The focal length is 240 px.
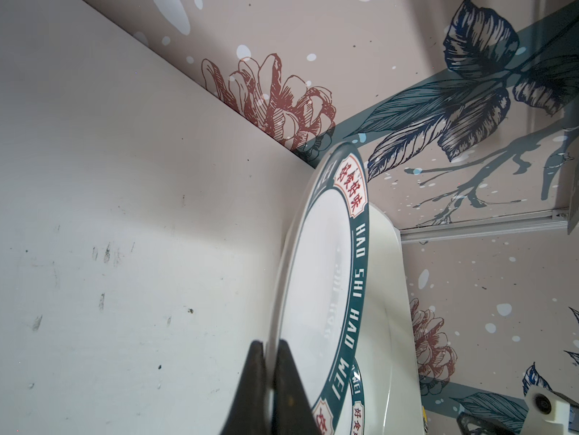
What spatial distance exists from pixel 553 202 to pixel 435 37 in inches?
26.17

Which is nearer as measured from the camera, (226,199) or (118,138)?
(118,138)

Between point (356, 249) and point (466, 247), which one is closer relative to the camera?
point (356, 249)

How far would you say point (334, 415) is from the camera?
17.5 centimetres

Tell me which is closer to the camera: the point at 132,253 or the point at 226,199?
the point at 132,253

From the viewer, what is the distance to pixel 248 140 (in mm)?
360

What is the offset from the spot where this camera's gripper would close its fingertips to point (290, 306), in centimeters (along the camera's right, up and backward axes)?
(0.9, 0.4, -3.9)

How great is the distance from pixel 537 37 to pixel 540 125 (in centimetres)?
19.6

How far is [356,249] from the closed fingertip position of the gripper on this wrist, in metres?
0.141

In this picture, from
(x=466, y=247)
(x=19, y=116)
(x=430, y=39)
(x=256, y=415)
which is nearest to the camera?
(x=256, y=415)

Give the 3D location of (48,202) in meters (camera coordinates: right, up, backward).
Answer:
(-0.188, 0.011, -0.173)

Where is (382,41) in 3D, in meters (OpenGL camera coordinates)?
(0.107, 0.191, -0.291)

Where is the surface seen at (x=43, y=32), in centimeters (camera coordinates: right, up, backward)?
(-20.8, 14.6, -18.5)

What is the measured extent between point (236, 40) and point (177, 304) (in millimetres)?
283

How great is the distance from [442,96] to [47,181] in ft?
1.560

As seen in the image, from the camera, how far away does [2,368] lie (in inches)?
5.67

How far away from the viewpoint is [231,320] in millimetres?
286

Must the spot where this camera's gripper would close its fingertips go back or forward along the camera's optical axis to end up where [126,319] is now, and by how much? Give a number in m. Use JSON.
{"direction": "forward", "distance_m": 0.107}

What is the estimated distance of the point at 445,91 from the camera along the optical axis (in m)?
0.365

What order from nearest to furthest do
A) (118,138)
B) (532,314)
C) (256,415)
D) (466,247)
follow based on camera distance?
(256,415), (118,138), (532,314), (466,247)

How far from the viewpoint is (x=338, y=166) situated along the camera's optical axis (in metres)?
0.142

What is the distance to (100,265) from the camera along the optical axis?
194mm

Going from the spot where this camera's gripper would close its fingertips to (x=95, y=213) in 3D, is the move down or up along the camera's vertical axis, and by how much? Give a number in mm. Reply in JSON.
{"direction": "up", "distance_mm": 52}

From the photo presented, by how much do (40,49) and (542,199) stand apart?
0.979m

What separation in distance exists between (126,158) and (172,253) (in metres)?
0.098

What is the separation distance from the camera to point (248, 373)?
0.077 m

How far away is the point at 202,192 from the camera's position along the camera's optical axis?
280 millimetres
